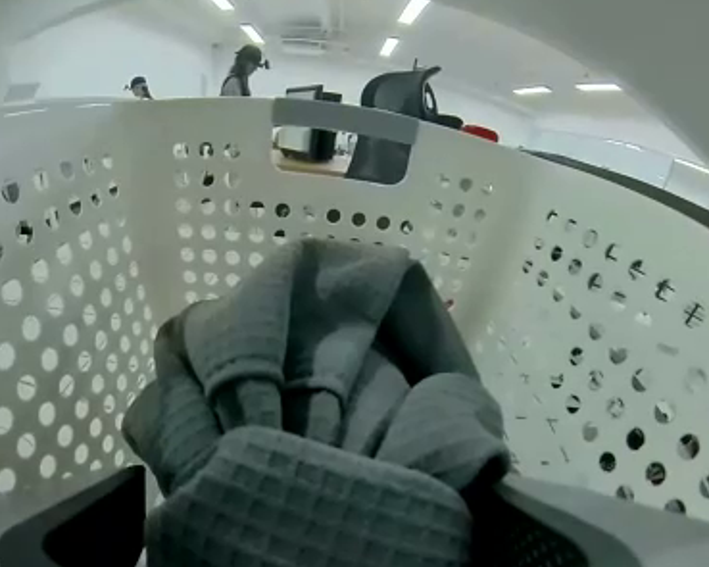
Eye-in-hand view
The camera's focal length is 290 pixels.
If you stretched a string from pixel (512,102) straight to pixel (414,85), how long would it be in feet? 25.0 feet
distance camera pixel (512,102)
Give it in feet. 20.4 feet
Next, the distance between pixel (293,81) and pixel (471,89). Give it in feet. 13.3 feet
